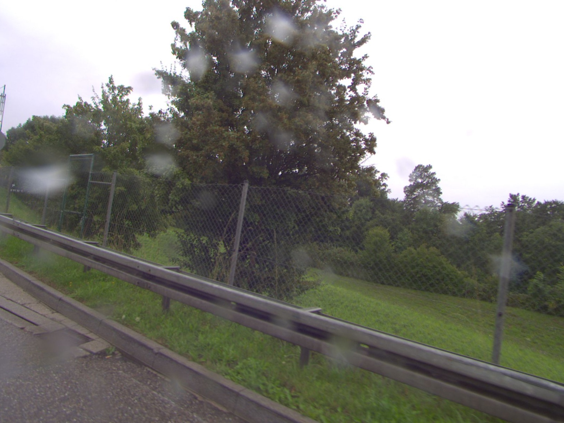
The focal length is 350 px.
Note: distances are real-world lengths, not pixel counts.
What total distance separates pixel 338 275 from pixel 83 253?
130 ft

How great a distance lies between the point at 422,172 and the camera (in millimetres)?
66450

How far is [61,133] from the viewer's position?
1816 centimetres

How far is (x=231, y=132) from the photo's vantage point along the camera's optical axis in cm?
715

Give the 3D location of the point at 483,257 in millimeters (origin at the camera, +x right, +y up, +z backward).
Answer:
(29608, -6485, -52682)

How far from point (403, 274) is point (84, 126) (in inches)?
1359

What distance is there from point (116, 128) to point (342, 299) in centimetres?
2320

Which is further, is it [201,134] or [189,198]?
[189,198]

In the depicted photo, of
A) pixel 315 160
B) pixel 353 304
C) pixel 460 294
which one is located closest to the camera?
pixel 315 160

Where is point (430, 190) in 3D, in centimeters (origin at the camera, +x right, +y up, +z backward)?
(2914, 393, -7030)

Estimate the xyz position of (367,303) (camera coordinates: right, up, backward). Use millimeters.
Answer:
(7732, -8022, -31779)

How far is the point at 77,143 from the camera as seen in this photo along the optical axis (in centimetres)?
1922

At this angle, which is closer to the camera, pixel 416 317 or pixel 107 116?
pixel 107 116

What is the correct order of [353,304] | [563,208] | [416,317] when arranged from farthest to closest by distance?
[563,208] > [353,304] > [416,317]

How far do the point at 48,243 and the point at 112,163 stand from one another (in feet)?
50.9

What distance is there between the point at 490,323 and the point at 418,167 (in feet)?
128

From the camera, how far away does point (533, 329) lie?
102 ft

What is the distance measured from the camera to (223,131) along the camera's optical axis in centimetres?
745

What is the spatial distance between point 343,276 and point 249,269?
34445 millimetres

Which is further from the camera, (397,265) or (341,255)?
(341,255)

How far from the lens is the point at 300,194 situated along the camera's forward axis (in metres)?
10.9

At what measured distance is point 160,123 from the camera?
9153mm

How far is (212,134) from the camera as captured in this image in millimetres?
7787
